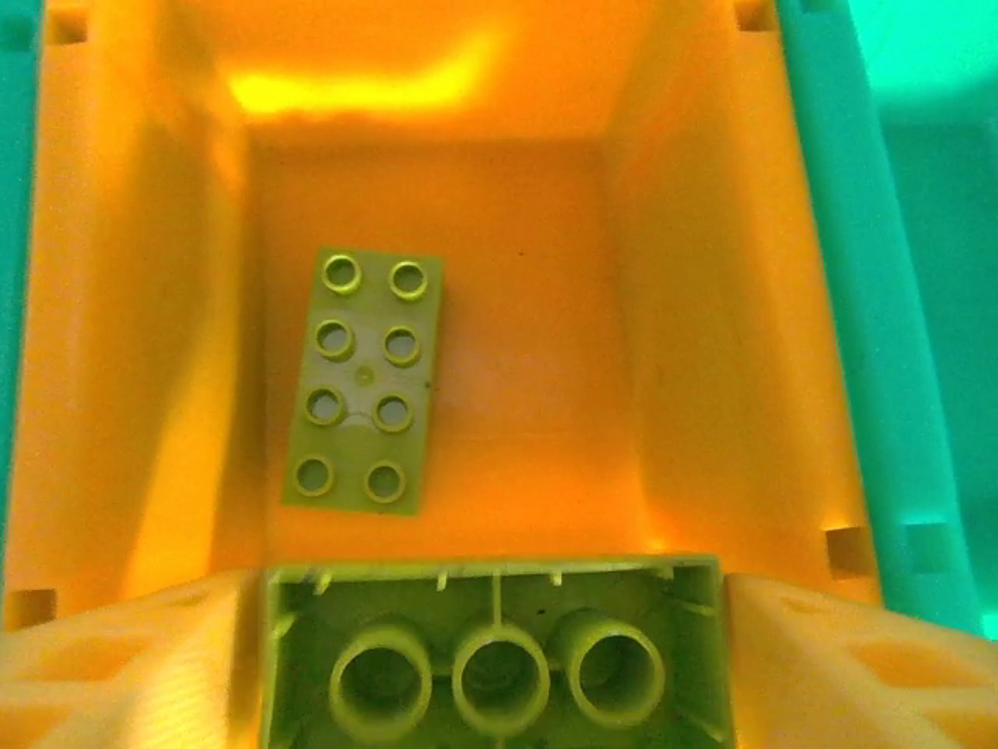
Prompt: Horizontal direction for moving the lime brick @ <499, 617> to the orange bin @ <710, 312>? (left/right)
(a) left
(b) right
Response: b

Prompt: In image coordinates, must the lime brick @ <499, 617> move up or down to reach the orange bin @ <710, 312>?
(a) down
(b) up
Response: b

